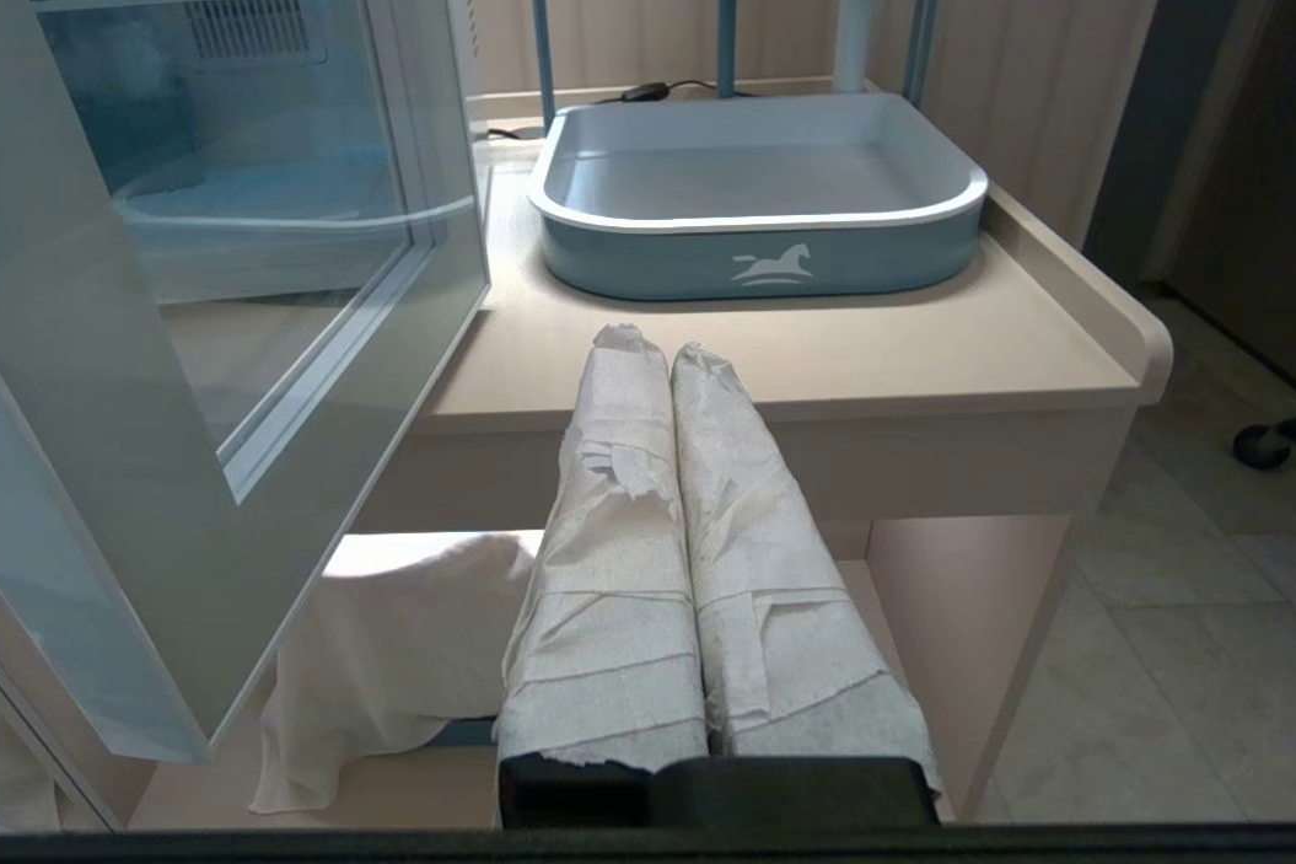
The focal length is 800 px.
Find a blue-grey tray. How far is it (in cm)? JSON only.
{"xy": [754, 199], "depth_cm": 73.4}
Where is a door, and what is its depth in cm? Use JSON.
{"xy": [54, 386], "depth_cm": 20.4}
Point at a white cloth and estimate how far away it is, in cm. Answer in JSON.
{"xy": [399, 643], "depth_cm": 75.0}
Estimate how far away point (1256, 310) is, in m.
2.039
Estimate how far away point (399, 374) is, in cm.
43.4
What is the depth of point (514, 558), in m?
0.728
